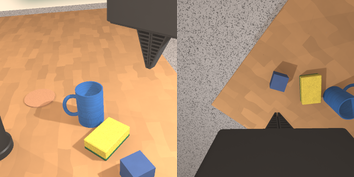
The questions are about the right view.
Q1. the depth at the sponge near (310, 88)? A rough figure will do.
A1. ~0.40m.

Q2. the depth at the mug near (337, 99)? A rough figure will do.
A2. ~0.36m.

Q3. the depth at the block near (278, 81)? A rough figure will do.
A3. ~0.38m.

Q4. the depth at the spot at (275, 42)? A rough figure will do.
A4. ~0.38m.

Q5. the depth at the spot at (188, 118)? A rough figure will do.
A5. ~1.30m.

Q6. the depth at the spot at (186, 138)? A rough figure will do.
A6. ~1.39m.

